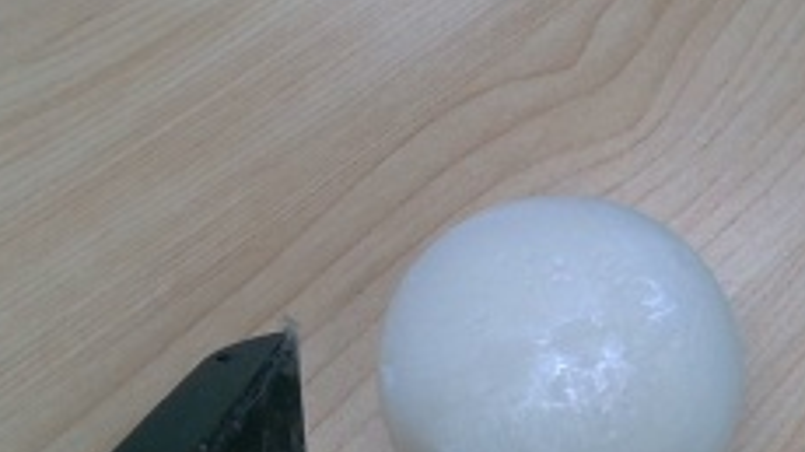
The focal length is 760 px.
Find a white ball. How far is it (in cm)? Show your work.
Position in the image: (558, 338)
Edges: (383, 378), (740, 378)
Span in pixels = 740 - 383 = 357 px
Real span ~ 6.1 cm
Distance from the camera = focal length * real span / span in pixels = 760 * 6.1 / 357 = 13.0 cm
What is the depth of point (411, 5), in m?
0.210
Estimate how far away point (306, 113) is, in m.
0.198
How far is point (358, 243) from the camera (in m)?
0.182
